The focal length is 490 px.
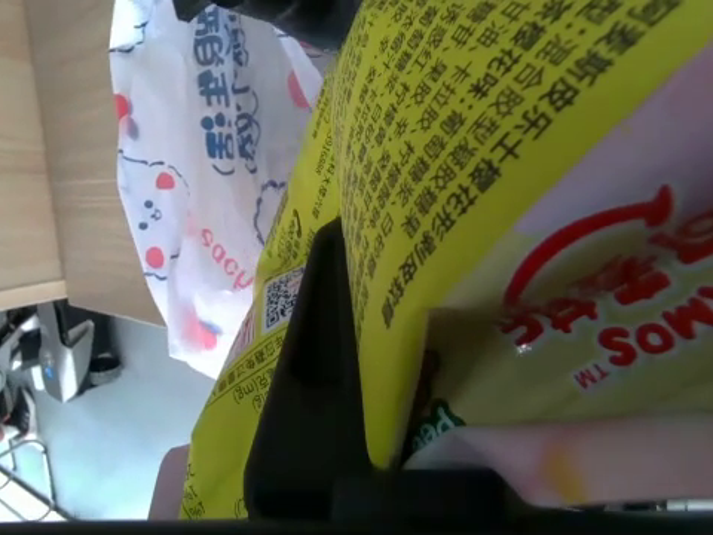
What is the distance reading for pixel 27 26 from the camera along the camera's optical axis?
44.5 centimetres

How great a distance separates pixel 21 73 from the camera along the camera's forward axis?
1.463 ft

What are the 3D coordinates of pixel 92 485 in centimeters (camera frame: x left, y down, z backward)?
(110.4, 91.1, -194.5)

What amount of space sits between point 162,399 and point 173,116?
5.026ft

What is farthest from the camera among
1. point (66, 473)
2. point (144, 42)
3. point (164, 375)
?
point (66, 473)

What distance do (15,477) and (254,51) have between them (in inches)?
114.56

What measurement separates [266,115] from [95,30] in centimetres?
22.1

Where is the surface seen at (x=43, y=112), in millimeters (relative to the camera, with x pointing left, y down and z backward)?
(315, -157, -462)

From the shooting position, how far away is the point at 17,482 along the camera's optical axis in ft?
7.588

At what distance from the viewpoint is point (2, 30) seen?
1.401 ft

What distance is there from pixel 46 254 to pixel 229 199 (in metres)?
0.301

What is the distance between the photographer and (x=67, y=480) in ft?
6.795

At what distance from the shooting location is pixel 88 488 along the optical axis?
1.973m

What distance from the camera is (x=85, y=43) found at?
40.8cm

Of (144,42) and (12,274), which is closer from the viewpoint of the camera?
(144,42)

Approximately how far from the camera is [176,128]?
11.24 inches

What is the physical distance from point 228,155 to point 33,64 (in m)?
0.306

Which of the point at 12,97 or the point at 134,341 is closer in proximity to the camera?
the point at 12,97

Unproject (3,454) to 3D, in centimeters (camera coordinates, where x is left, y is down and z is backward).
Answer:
(183.1, 97.0, -237.3)

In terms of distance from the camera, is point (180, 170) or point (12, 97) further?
point (12, 97)

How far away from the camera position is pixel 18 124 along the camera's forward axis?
1.474 feet

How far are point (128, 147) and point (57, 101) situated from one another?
0.259m

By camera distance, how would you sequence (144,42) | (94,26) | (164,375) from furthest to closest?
(164,375)
(94,26)
(144,42)
